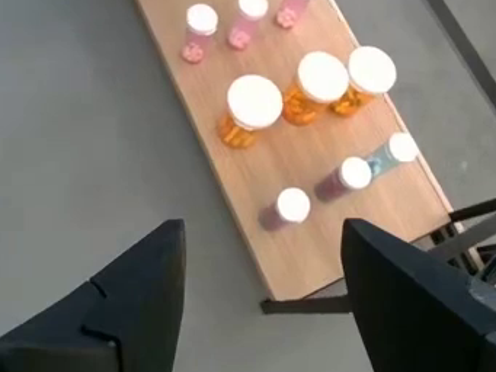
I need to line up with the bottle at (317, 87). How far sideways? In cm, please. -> Maybe 6.4 cm to the right.
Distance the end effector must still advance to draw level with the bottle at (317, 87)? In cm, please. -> It's 29.1 cm.
